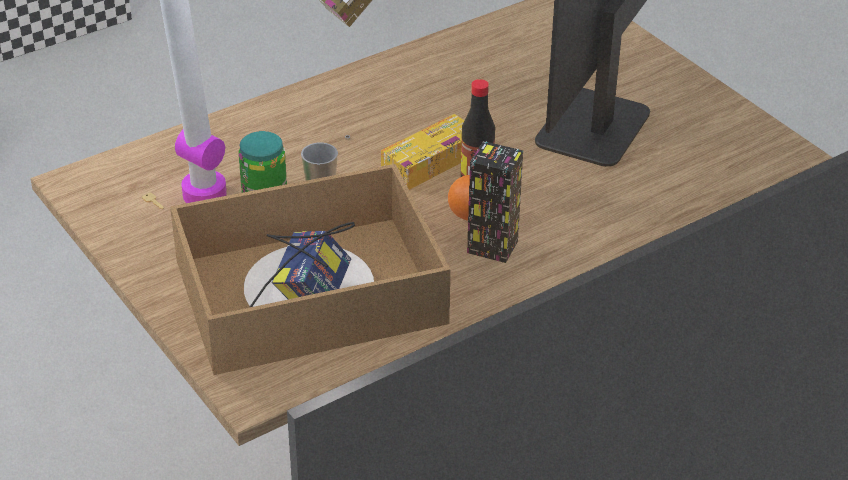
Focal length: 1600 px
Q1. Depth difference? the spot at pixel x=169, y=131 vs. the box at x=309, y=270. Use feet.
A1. Around 1.6 ft deeper.

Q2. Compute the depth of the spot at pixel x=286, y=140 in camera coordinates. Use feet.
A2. About 10.0 ft from the camera.

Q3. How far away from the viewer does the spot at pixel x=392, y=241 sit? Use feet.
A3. That's 9.3 ft.

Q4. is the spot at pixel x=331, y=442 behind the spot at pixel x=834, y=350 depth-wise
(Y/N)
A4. N

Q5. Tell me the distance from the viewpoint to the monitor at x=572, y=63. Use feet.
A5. 9.3 ft, roughly.

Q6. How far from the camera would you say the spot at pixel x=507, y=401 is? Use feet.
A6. I'd estimate 8.1 ft.

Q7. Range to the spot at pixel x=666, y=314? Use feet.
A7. About 8.5 ft from the camera.

